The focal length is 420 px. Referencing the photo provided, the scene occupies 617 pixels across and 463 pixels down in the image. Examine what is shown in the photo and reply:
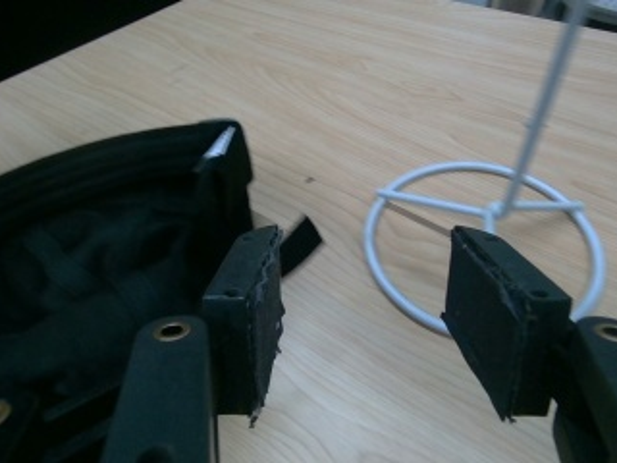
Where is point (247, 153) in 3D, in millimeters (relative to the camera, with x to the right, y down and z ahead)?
(-35, -45, 244)

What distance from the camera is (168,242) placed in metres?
0.242

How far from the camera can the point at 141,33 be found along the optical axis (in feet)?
1.671

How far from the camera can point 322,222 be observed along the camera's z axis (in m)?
0.273

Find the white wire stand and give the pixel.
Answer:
(500, 207)

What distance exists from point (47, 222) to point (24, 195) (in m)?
0.021

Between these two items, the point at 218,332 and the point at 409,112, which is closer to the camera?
the point at 218,332

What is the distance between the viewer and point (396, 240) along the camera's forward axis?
0.840 ft

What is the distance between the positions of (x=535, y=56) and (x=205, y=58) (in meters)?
0.329

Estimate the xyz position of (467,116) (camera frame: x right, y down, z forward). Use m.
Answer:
(0.129, -0.093, 0.334)

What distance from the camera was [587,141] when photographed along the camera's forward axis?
0.978 feet

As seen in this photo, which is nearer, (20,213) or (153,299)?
(153,299)

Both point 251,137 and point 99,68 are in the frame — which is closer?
point 251,137

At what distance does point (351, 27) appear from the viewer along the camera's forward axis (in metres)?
0.463

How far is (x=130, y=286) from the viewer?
0.209m

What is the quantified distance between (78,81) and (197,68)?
125 millimetres

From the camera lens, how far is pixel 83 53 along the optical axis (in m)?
0.489

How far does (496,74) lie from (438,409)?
310 mm
